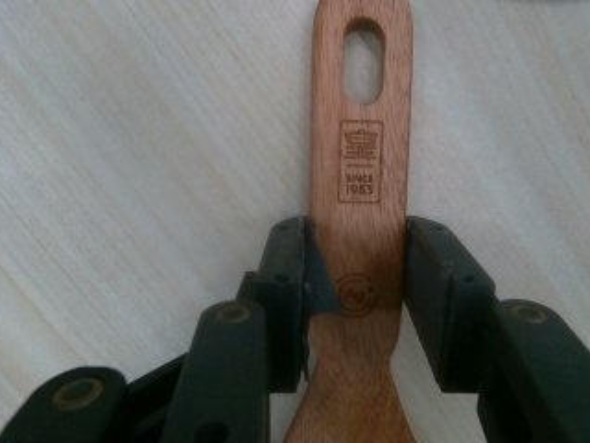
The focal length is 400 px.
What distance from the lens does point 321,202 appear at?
87mm

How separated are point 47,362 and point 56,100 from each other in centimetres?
7.5

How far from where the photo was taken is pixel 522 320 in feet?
0.214

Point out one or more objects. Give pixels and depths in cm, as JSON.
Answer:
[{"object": "spatula", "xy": [360, 198], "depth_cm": 8.7}]

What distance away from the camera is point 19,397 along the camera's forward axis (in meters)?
0.123

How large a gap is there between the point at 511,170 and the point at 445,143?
21 millimetres

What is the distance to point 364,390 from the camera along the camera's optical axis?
0.090 metres

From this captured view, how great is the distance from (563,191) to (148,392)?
0.117 metres

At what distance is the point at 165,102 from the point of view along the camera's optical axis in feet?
0.359

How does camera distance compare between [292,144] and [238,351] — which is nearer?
[238,351]

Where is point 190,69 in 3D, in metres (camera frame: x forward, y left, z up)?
(0.108, 0.028, 0.041)

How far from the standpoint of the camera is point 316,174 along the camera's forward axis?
0.087 metres

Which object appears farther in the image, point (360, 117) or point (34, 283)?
point (34, 283)

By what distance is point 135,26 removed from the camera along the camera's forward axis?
107 millimetres

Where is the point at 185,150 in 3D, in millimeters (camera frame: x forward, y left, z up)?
(111, 30, 19)

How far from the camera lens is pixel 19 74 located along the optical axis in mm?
109

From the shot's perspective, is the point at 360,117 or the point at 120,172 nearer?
the point at 360,117

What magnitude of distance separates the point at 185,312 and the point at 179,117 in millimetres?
55
